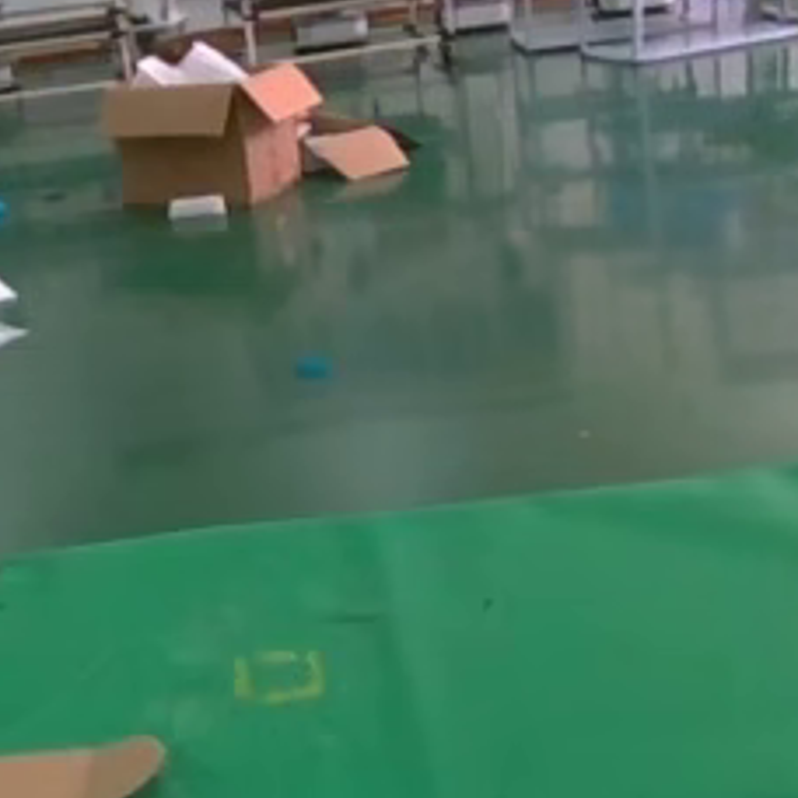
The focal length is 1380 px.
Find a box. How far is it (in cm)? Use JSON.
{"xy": [201, 138], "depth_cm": 419.6}
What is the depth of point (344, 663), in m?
0.624
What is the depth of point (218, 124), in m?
4.141
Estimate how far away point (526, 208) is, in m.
4.076
